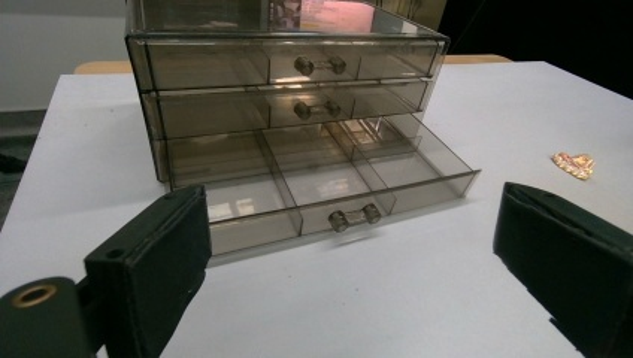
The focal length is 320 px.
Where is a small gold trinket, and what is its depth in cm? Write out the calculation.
Position in the image: (577, 164)
Edge pixels: (556, 165), (591, 167)
Apparent size = √((591 - 556)² + (167 - 165)²) = 35 px
True size ≈ 3.5 cm
Depth = focal length · true size / apparent size = 320 · 3.5 / 35 = 32.0 cm
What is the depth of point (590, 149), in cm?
37.3
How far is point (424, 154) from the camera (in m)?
0.300
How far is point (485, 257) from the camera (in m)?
0.222
